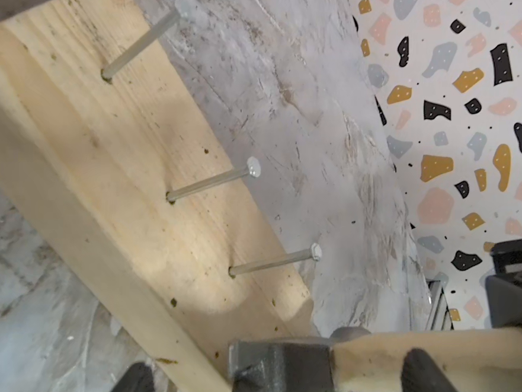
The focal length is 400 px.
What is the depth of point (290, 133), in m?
0.352
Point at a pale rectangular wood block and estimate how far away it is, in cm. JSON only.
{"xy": [83, 144], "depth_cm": 14.1}
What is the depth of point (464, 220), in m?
0.637
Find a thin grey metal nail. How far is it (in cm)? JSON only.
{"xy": [198, 187], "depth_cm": 15.6}
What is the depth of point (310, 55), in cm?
42.8
